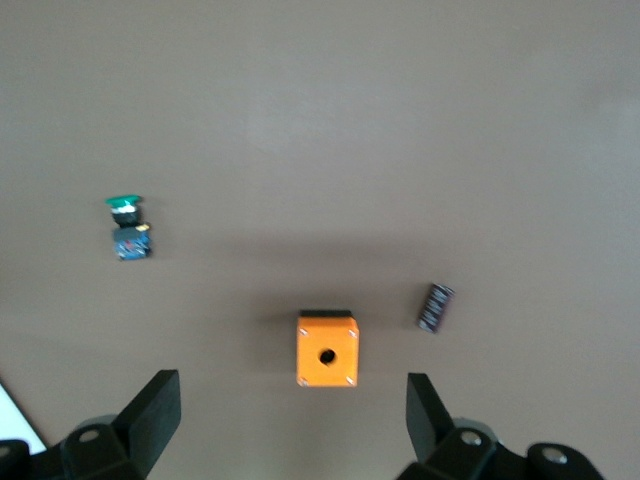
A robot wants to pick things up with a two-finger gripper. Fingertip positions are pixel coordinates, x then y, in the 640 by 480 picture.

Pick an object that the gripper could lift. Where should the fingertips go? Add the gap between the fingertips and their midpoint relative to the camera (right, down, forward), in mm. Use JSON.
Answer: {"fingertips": [[293, 346], [360, 345]], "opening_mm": 90, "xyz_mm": [6, 139, 513]}

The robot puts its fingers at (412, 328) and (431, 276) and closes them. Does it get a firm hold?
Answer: No

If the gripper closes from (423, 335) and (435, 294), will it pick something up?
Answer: No

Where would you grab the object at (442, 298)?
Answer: [[418, 299], [448, 311]]

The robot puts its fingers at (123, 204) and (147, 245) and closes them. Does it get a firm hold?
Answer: No

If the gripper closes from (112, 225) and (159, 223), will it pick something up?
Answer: Yes

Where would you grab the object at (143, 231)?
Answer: [[112, 228], [158, 222]]

